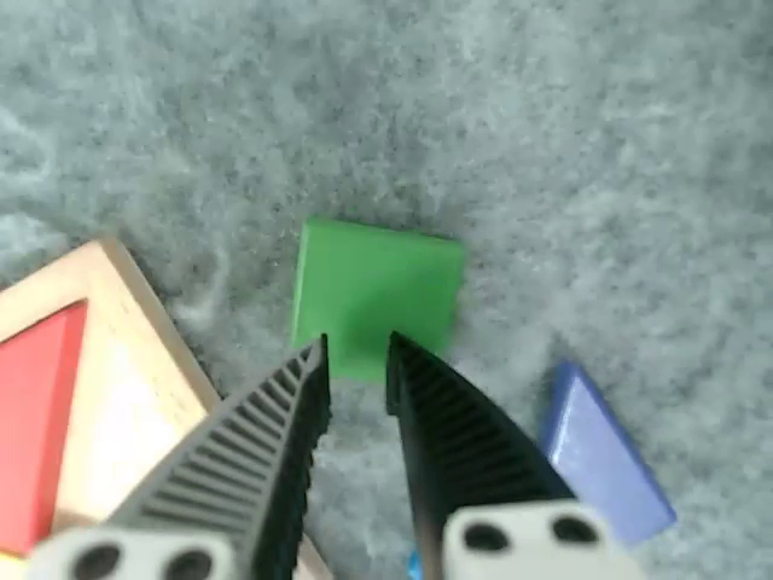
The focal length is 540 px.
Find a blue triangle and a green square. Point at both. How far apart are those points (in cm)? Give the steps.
Blue triangle: at (586, 446), depth ≈ 12.6 cm
Green square: at (368, 283), depth ≈ 11.9 cm
Difference in the image plane ≈ 6.2 cm
Depth difference = 12.6 − 11.9 = 0.7 cm
Total distance = √(difference in the image plane² + depth difference²) = √(6.2² + 0.7²) = 6.2 cm
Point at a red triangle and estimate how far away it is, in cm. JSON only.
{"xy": [39, 359], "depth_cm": 12.6}
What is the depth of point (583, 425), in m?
0.125
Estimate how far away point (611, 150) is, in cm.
11.8
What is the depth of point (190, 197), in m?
0.126
